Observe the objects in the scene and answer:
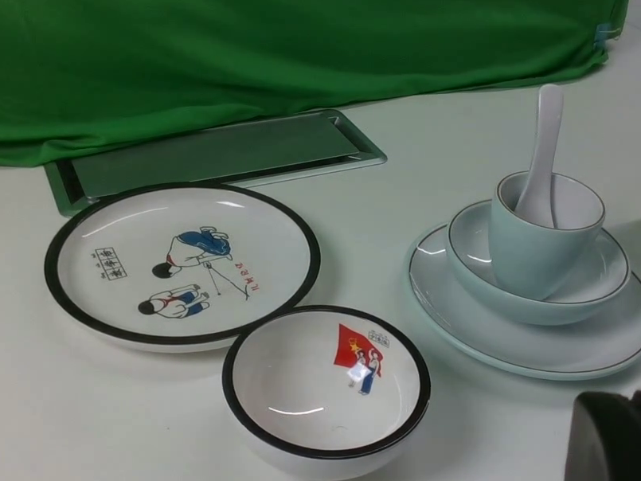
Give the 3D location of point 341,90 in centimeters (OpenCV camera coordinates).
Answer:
(2.3, -16.1, 77.5)

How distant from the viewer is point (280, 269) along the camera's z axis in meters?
0.534

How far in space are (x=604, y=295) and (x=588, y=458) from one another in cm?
40.2

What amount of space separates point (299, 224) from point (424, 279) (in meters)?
0.105

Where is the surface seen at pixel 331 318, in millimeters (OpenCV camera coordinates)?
(7, 48, 436)

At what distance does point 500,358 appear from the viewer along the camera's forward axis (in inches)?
18.44

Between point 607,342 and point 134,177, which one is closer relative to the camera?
point 607,342

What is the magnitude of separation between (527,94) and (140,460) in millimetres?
641

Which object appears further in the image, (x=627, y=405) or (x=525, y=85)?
(x=525, y=85)

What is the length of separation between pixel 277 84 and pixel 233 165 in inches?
4.65

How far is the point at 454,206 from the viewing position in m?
0.640

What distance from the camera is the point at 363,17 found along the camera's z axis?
749 mm

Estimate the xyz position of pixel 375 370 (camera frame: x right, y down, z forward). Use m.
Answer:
(0.033, 0.080, 0.435)

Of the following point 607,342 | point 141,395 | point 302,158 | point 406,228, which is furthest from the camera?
point 302,158

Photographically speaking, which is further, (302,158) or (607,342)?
(302,158)

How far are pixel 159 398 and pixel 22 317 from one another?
121mm

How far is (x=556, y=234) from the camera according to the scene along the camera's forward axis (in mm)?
457

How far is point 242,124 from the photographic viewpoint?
731 mm

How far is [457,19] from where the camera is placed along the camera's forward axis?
803mm

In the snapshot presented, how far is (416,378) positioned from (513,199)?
17.8 cm

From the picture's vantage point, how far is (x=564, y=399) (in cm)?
45.8

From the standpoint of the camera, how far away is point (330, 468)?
351 millimetres

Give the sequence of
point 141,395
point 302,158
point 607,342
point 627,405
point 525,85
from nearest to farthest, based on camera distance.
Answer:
point 627,405 → point 141,395 → point 607,342 → point 302,158 → point 525,85
